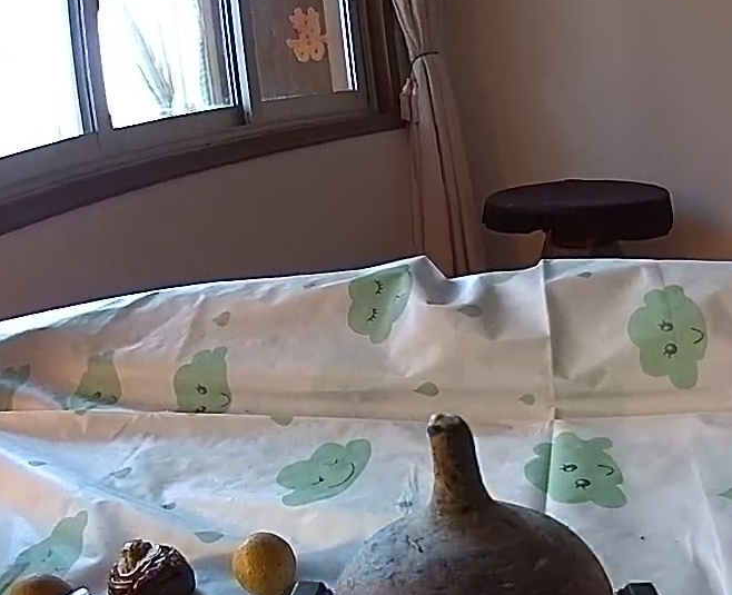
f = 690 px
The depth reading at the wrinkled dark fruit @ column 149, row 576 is 0.24 m.
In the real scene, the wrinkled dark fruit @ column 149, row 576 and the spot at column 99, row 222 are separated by 1.37 m, point to point.
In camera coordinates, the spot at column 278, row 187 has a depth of 1.94 m.
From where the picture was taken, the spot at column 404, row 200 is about 2.43 m away.
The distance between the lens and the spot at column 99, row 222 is 1.47 m.
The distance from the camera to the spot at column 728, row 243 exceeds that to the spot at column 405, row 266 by 1.72 m.
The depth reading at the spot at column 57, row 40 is 1.45 m.
